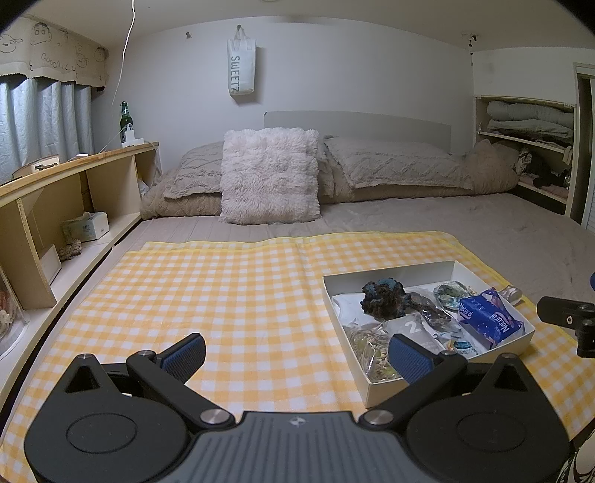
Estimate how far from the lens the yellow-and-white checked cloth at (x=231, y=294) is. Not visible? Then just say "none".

57.7 centimeters.

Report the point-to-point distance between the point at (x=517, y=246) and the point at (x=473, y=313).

57.9 centimeters.

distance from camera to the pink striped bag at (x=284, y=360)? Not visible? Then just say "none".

none

